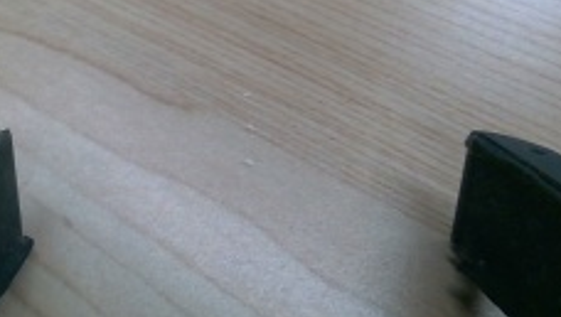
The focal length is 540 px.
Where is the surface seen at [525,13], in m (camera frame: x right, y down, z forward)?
(0.057, -0.035, 0.136)

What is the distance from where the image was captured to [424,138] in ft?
0.38

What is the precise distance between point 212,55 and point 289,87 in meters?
0.02

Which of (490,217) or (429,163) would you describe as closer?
(490,217)

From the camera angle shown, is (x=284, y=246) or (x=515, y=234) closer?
(x=515, y=234)

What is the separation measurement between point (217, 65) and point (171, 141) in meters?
0.02

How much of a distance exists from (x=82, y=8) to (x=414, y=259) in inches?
3.55

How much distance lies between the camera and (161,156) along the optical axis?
10.6 centimetres

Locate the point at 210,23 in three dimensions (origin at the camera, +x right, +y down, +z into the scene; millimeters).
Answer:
(-16, -32, 122)

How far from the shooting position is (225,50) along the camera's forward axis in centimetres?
11.9

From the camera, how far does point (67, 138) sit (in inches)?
4.12

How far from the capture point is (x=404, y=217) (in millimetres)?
108

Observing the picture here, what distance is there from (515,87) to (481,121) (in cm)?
1.3

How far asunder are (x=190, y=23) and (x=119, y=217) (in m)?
0.05

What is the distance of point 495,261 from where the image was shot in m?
0.09

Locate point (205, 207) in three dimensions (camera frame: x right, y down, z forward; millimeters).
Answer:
(-15, 9, 103)

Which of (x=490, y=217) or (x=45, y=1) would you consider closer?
(x=490, y=217)

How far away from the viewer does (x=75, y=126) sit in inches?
4.18

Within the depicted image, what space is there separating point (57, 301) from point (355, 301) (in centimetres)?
5.3

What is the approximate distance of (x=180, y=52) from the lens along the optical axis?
0.12 m

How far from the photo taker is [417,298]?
0.10m
